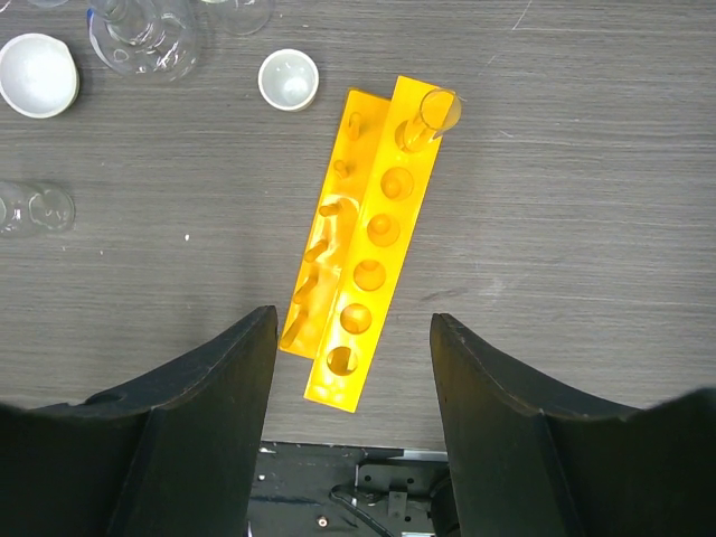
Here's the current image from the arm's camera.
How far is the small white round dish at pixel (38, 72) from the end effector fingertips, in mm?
380
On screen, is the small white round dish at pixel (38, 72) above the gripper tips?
yes
